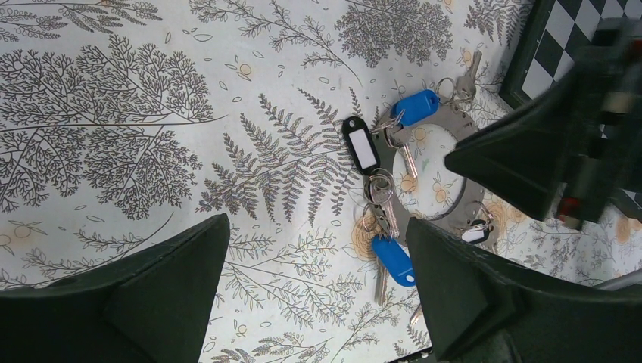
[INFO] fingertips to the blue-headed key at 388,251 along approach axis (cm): 4
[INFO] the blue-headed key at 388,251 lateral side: right
